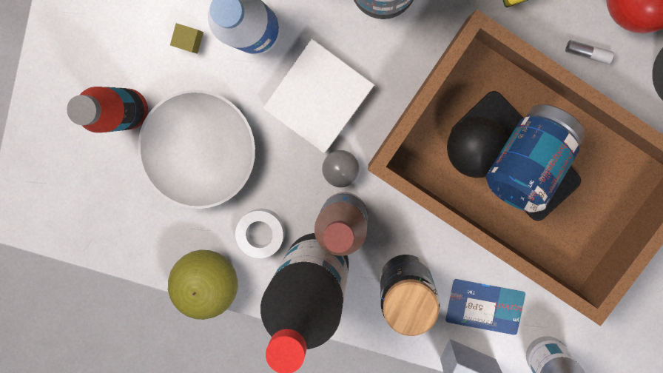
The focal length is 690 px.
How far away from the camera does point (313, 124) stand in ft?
2.569

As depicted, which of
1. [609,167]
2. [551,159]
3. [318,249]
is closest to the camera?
[551,159]

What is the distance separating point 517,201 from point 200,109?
37.1 cm

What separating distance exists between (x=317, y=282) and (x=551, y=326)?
0.343 metres

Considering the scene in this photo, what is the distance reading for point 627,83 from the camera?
778 mm

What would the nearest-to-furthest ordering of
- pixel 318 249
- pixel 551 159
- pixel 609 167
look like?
1. pixel 551 159
2. pixel 318 249
3. pixel 609 167

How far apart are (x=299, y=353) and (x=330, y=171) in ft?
0.934

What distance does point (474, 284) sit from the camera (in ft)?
2.675

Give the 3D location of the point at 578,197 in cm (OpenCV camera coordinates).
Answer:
(28.4, 1.3, 79.4)

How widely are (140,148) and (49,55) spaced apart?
0.161 meters

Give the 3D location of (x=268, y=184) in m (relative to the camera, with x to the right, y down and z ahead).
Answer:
(-0.075, -0.002, 0.817)

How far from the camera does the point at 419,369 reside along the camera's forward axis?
1.603m

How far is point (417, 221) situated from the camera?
811mm

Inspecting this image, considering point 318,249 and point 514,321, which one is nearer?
point 318,249

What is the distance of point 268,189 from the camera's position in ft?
2.682

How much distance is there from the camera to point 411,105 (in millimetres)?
721

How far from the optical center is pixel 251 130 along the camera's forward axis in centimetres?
77.9

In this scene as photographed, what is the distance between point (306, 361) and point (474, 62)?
1024 millimetres

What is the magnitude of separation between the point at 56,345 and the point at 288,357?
1.311 m

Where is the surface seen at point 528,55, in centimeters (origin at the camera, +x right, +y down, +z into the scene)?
(20.3, -13.5, 70.8)

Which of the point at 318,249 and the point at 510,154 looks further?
the point at 318,249

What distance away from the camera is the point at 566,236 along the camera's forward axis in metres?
0.800

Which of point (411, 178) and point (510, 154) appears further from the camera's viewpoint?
point (411, 178)
